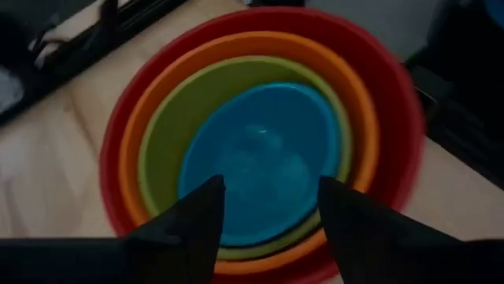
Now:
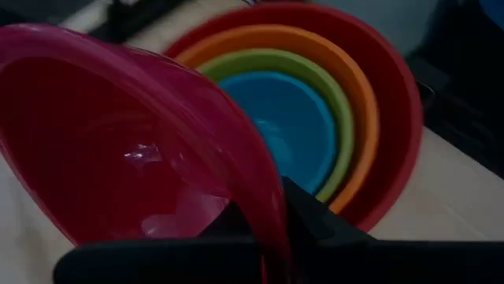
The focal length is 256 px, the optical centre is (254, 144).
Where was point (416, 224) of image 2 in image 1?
hidden
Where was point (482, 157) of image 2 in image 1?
[484, 168]
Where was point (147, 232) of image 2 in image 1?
hidden
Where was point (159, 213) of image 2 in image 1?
hidden
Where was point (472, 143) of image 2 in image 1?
[475, 153]
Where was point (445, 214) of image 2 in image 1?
[445, 229]
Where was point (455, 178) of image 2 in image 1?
[456, 190]
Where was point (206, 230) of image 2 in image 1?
on the gripper
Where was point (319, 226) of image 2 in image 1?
on the gripper
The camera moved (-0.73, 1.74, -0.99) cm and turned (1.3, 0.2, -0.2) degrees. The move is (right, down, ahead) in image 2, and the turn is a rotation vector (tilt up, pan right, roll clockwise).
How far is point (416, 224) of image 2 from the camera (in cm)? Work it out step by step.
Same point in image 1: hidden, so can't triangulate
Depth by eye ~ 25.2 cm
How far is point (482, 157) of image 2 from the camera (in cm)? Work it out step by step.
Same point in image 1: (484, 168)
Lens distortion: small
With the camera's turn undone = (484, 168) rotated by (-1.3, -0.2, 0.2) degrees = (483, 175)
Disparity in y = 175 - 157 = 18 px
Pixels from centre = 175 - 144 = 31 px
Depth = (focal length * move down - pixels from centre * move ahead) / disparity = (256 * 1.74 - 31 * (-0.99)) / 18 = (445.44 - (-30.69)) / 18 = 476.13 / 18 = 26.5 cm
